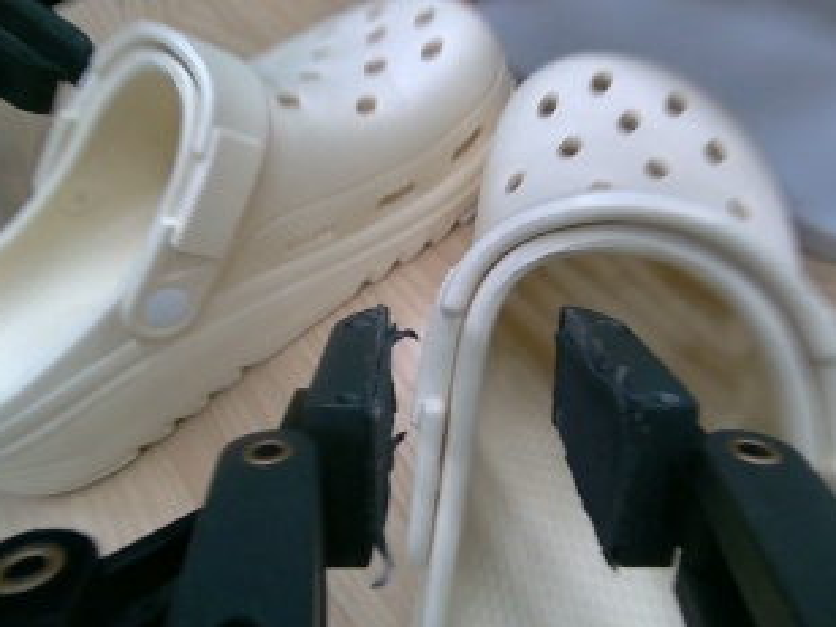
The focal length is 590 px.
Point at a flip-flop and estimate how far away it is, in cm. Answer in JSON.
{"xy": [199, 234], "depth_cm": 17.2}
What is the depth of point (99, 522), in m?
0.207
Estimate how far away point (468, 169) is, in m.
0.234
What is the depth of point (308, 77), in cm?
20.5
